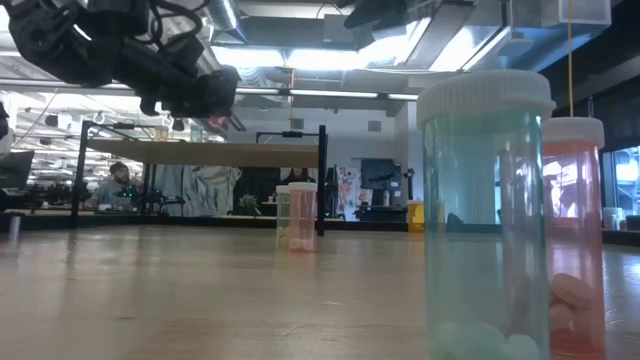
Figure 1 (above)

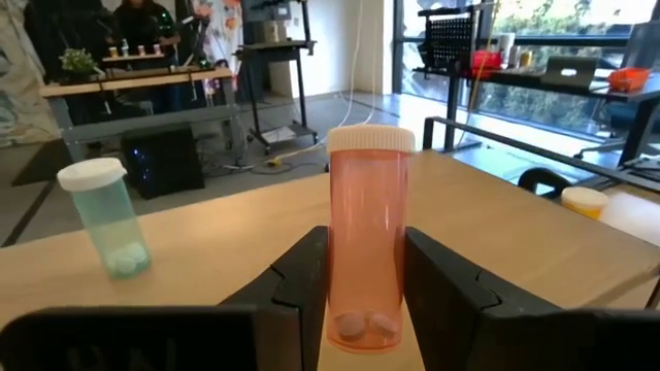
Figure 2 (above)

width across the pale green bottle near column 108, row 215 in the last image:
2.6 cm
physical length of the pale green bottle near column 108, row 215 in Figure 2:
6.5 cm
